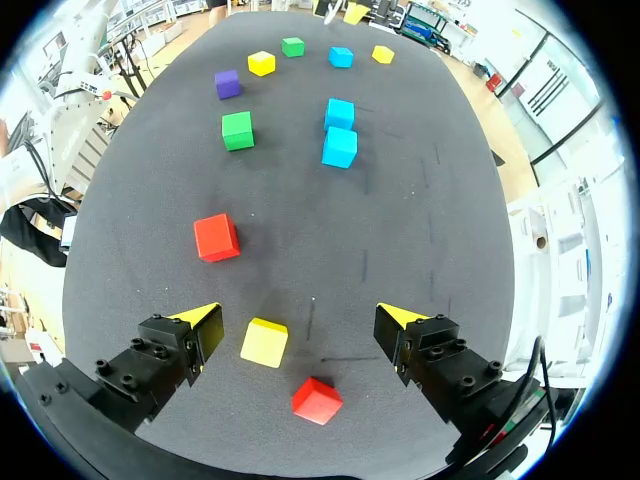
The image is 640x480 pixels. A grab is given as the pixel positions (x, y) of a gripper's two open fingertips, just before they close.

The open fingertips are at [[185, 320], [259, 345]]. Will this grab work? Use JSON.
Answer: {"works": false, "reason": "finger_hits_object"}

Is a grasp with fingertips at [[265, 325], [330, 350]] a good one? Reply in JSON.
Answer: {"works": false, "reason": "finger_hits_object"}

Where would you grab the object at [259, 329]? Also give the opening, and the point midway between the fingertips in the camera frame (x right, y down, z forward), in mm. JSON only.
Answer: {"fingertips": [[237, 329], [296, 346]], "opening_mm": 52, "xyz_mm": [-33, 88, 159]}

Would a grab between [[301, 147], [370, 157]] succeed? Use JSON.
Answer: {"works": true}

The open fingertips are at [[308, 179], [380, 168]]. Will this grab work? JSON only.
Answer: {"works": false, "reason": "slips"}

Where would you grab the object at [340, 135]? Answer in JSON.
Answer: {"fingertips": [[313, 147], [360, 157]]}

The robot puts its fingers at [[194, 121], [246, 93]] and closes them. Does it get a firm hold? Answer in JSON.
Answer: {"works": false, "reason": "slips"}

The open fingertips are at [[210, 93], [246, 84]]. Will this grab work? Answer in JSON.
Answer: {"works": true}

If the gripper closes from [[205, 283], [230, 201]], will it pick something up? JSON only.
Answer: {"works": true}

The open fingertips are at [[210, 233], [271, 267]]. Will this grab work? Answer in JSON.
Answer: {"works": false, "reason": "finger_hits_object"}

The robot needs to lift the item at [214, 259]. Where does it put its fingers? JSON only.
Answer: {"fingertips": [[194, 248], [248, 234]]}

